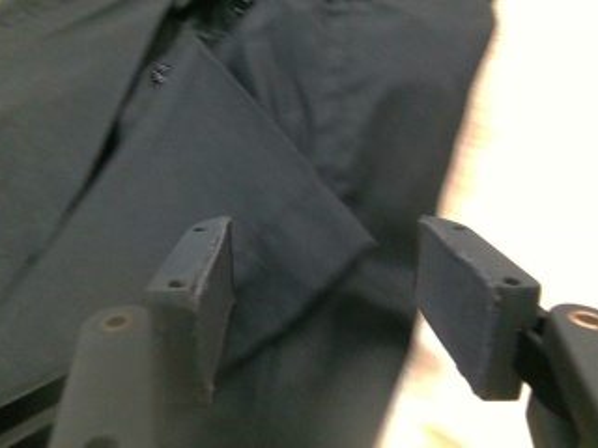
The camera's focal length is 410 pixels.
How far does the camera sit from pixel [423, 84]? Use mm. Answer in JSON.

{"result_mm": 159}

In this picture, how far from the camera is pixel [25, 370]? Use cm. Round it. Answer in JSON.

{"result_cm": 9}

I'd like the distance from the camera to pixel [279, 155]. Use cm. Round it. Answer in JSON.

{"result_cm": 15}

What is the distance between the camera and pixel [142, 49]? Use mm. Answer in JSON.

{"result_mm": 197}

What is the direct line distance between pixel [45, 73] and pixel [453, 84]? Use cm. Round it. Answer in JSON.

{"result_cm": 19}

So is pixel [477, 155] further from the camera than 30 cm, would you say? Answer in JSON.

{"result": false}

